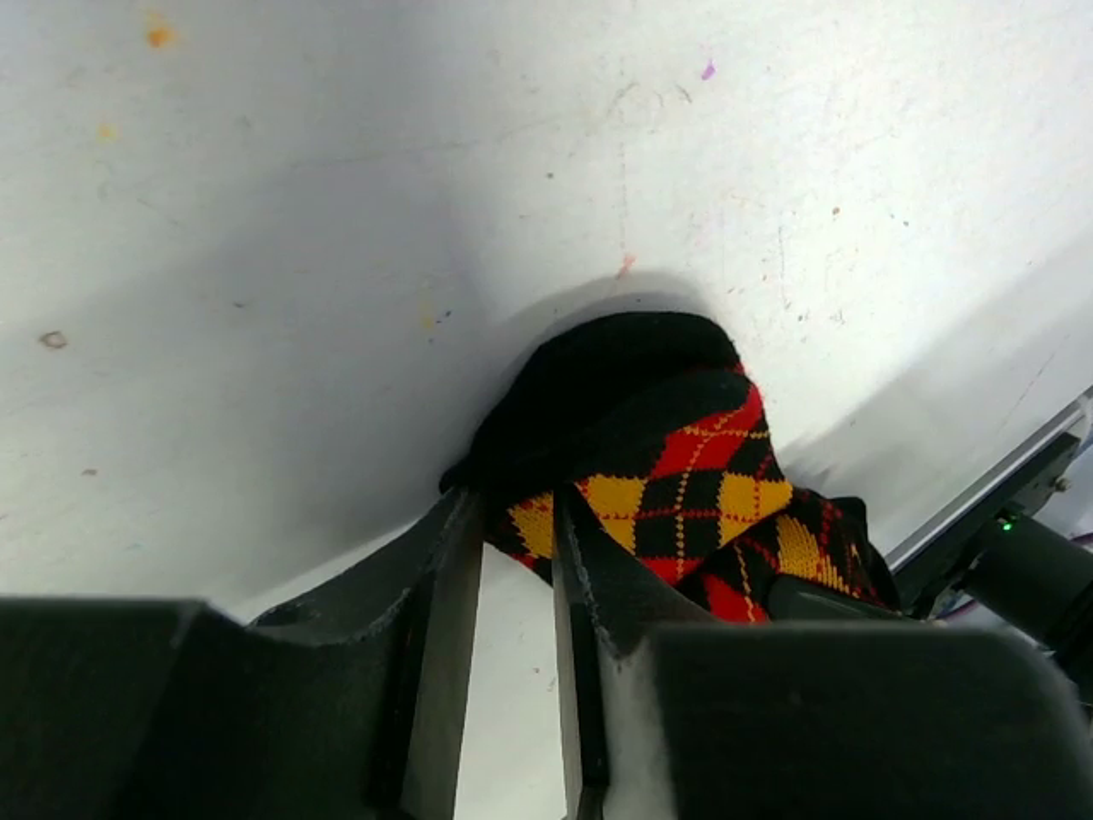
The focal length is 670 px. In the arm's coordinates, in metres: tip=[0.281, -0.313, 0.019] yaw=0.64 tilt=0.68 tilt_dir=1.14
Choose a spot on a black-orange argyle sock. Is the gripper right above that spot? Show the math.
Black-orange argyle sock: at (636, 409)
Going straight down, the gripper lands at: (517, 493)
Error right in the picture ≈ 0.030 m
Error up in the picture ≈ 0.014 m
Picture right, in the arm's axes = (cos(yaw), sin(yaw)) = (cos(0.64), sin(0.64)) = (0.802, 0.597)
Picture up, in the arm's axes = (-sin(yaw), cos(yaw)) = (-0.597, 0.802)
Move = error right × picture right + error up × picture up = 0.030 × (0.802, 0.597) + 0.014 × (-0.597, 0.802) = (0.016, 0.029) m
Goal = tip + move = (0.281, -0.313) + (0.016, 0.029) = (0.297, -0.284) m
Distance to move = √(0.016² + 0.029²) = 0.033 m
Lined up (within 0.02 m)? 0.033 ≥ 0.02, so no
